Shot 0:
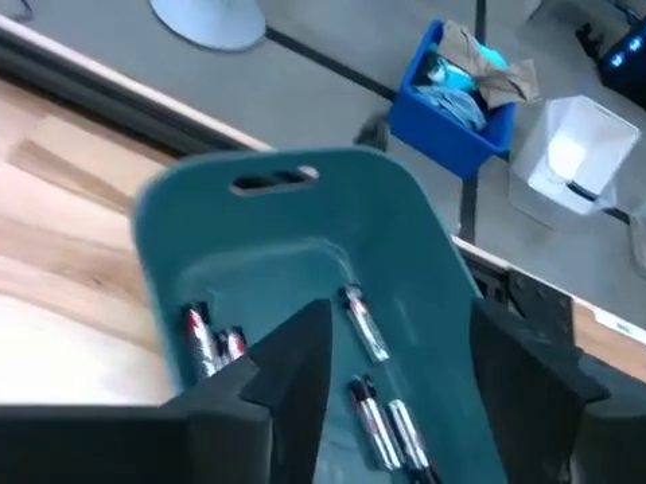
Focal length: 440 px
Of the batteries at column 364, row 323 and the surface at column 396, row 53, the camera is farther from the surface at column 396, row 53.
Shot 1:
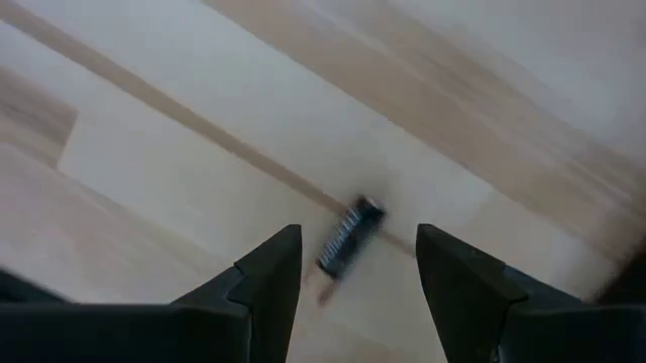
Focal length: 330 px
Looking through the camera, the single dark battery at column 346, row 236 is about 13.0 centimeters away.
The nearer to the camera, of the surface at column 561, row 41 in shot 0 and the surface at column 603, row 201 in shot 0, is the surface at column 603, row 201 in shot 0.
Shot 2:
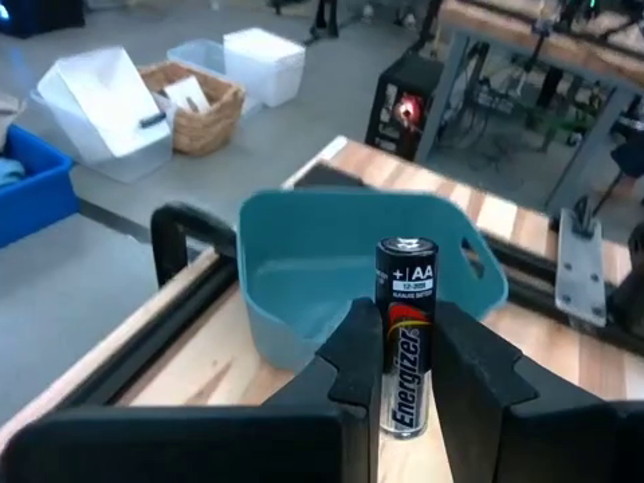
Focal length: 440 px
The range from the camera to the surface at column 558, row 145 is 250.6 centimeters.
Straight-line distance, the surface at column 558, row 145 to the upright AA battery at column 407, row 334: 286.0 centimeters.
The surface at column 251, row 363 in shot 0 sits 7.2 centimeters from the camera.
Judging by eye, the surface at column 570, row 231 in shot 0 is 173.3 centimeters from the camera.
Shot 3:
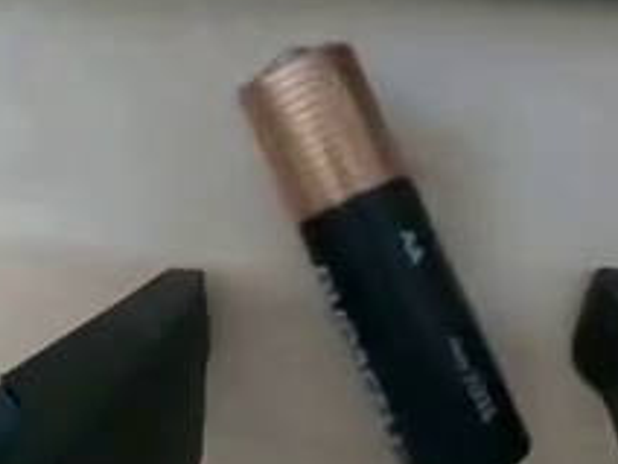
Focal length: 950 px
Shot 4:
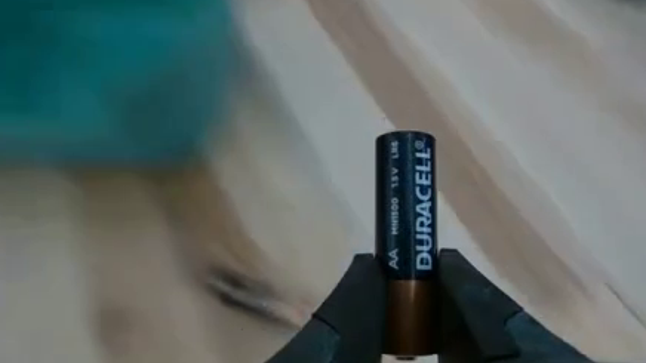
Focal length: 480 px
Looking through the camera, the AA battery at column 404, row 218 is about 9.8 centimeters away.
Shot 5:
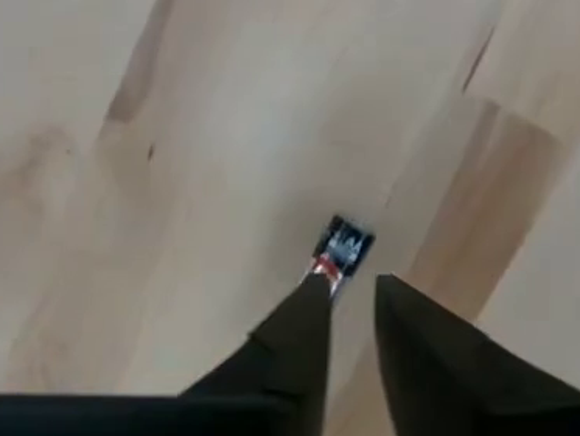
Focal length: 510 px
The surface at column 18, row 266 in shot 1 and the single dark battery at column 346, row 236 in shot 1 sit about 16.3 centimeters from each other.
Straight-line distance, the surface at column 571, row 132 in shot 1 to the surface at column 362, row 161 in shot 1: 8.3 centimeters.
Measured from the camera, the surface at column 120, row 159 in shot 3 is 10.0 centimeters away.
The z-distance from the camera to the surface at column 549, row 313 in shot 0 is 29.4 centimeters.
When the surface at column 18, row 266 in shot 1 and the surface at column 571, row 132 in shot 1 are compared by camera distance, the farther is the surface at column 18, row 266 in shot 1.
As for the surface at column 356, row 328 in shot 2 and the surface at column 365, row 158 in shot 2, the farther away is the surface at column 365, row 158 in shot 2.
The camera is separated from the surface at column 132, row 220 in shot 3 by 10.0 centimeters.
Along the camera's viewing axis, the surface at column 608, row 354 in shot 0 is 32.7 centimeters out.
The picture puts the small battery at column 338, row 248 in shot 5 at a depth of 15.0 centimeters.
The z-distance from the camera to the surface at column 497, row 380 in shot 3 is 9.7 centimeters.
